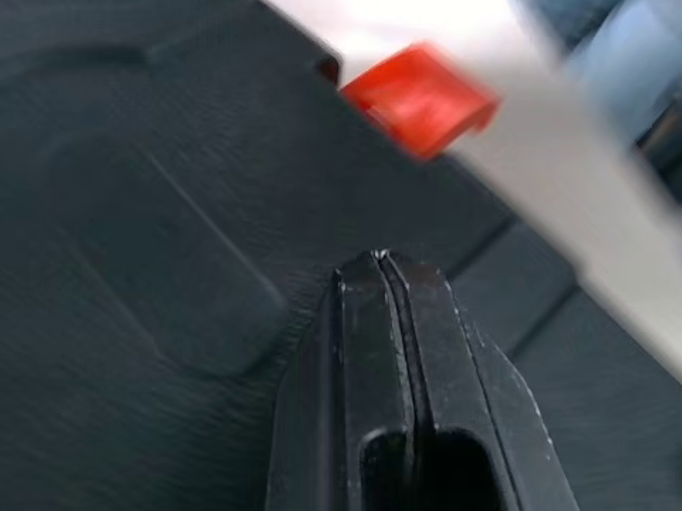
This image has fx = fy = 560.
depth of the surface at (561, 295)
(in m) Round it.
approximately 0.11 m
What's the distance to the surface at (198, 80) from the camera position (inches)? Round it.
approximately 4 in
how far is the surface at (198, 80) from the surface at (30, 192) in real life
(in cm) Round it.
approximately 4 cm
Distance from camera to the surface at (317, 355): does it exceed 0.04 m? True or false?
true
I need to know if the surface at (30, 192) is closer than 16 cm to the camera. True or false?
true
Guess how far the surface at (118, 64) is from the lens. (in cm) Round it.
approximately 11 cm
